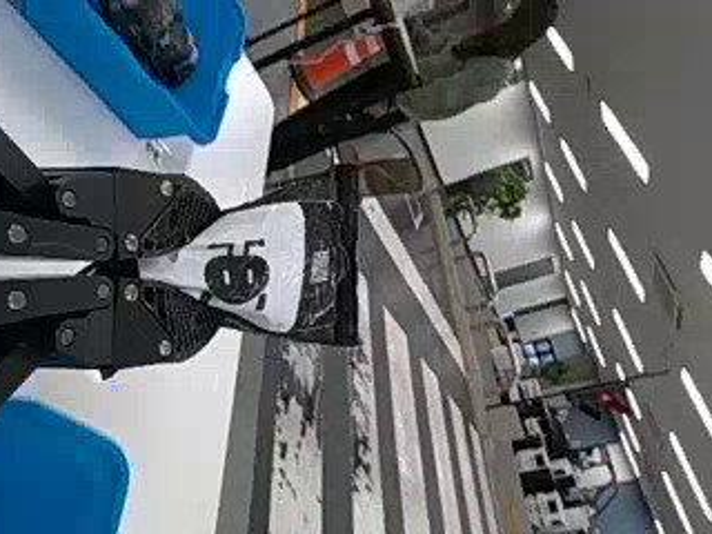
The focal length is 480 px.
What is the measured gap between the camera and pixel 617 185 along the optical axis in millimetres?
5430

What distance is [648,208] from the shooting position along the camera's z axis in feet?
15.786

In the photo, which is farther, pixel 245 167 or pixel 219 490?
pixel 245 167

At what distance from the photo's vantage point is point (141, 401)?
1.348 feet

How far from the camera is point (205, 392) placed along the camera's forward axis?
0.492 meters

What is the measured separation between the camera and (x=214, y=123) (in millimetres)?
523

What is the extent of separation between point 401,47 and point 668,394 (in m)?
5.601

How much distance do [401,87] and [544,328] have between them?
24.162ft

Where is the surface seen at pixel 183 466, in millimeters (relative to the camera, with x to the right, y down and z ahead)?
(-152, 176, 431)

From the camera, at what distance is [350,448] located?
99.91 inches

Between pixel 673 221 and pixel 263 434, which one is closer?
pixel 263 434

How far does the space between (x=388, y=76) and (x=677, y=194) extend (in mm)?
3414

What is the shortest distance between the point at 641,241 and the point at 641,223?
9.59 inches

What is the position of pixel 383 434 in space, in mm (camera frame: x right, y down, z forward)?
(178, 1065, 3055)

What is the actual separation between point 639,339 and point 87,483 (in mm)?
6897

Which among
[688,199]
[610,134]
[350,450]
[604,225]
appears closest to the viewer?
[350,450]

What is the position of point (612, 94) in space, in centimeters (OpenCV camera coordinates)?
(264.7, -177.9, 482.8)

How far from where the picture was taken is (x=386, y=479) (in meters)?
2.852

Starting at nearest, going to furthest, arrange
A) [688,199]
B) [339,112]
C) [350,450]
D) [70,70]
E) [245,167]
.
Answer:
1. [70,70]
2. [245,167]
3. [339,112]
4. [350,450]
5. [688,199]

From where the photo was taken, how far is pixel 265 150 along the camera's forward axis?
0.828m

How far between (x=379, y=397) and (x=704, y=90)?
10.397 feet

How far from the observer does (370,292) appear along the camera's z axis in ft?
12.255

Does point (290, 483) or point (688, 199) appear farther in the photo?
point (688, 199)
